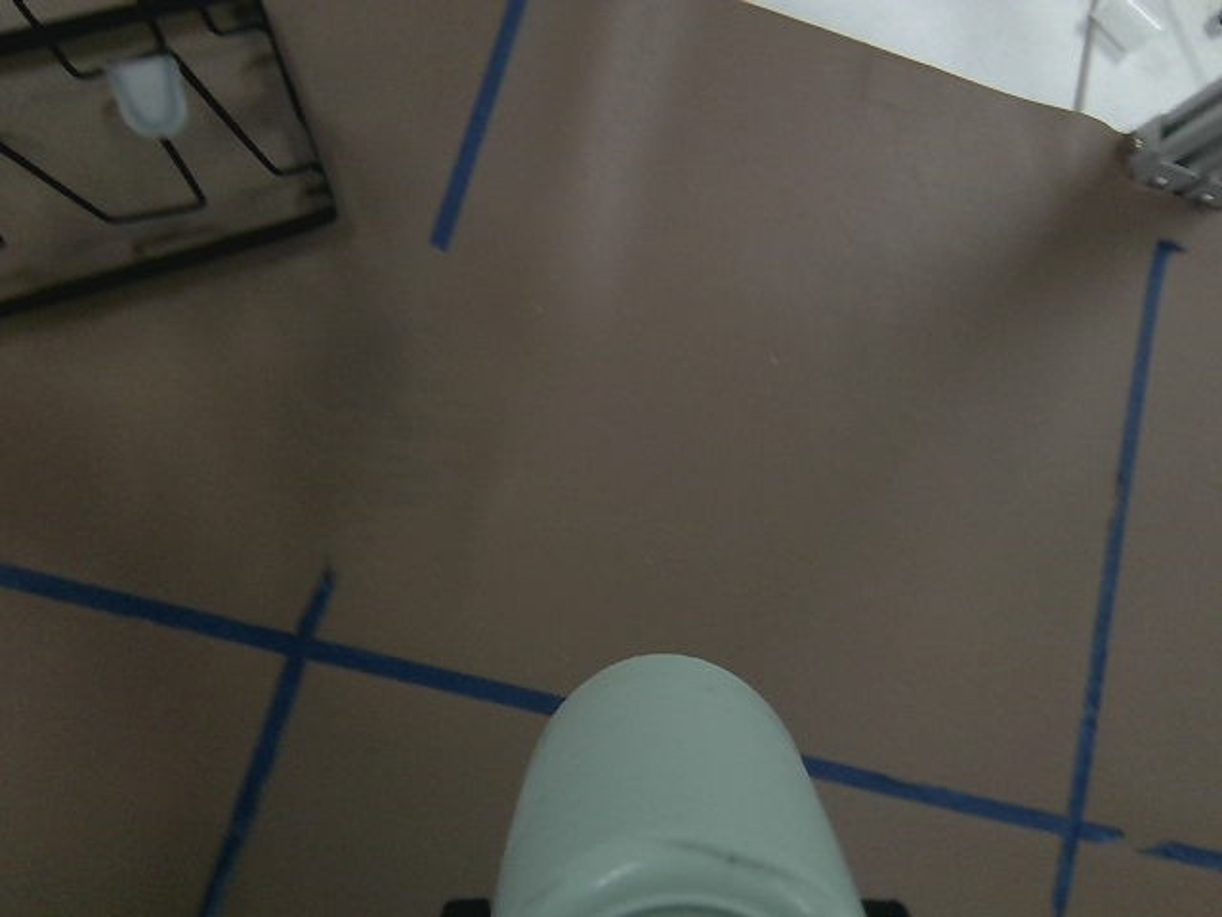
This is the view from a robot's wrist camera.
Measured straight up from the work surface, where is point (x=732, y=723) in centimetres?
27.6 cm
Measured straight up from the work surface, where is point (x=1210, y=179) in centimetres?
2.0 cm
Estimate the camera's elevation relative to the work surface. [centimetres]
43.3 cm
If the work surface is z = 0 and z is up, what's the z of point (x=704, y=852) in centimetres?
30.4 cm
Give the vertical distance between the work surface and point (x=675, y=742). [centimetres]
28.3 cm
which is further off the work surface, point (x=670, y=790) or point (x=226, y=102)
Point (x=670, y=790)
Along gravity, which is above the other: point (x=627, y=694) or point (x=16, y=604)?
Point (x=627, y=694)
